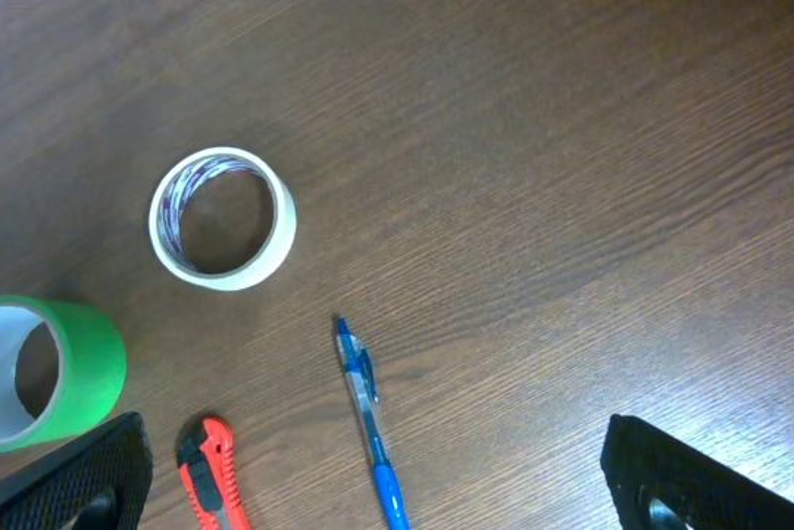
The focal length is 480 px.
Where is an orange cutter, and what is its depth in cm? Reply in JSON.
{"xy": [206, 448], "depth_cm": 28.9}
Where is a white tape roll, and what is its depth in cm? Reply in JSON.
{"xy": [216, 161], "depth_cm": 31.5}
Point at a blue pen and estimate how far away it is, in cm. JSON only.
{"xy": [353, 355], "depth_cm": 29.3}
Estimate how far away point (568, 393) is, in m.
0.280
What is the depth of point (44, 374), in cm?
32.1
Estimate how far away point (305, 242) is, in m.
0.316
